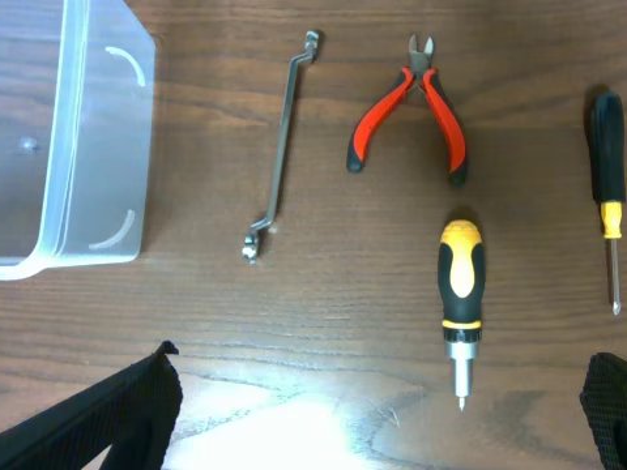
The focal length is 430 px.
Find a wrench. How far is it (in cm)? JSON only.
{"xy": [312, 37], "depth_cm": 29.9}
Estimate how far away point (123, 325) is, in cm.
28.2
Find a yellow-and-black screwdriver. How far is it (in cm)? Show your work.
Location: (461, 273)
Edges: (461, 219), (461, 410)
Size in the image = 410 - 219 = 191 px
Actual size ≈ 12.4 cm
Distance from the camera = focal length × actual size / size in the image = 430 × 12.4 / 191 = 27.9 cm
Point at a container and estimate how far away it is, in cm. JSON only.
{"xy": [63, 90], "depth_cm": 19.7}
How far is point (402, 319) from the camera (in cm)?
28.3
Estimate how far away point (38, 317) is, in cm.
28.2
